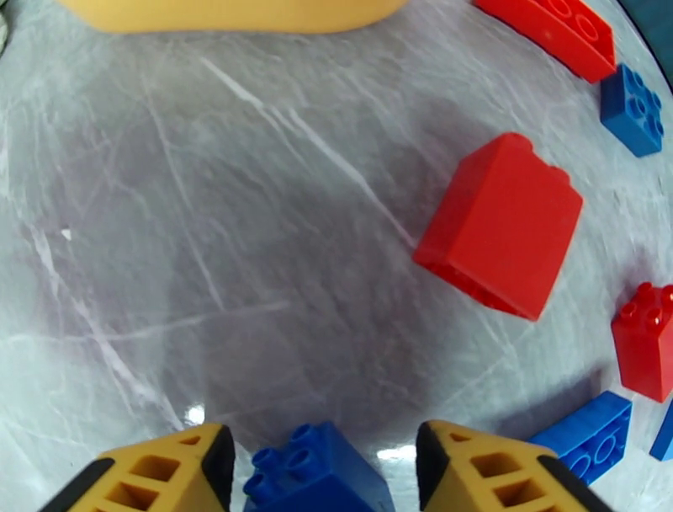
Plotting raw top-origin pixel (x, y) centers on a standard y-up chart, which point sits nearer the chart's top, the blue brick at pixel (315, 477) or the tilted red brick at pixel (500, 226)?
the blue brick

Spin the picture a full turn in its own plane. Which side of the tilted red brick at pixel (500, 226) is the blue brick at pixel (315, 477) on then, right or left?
left

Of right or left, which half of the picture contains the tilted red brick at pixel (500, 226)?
right

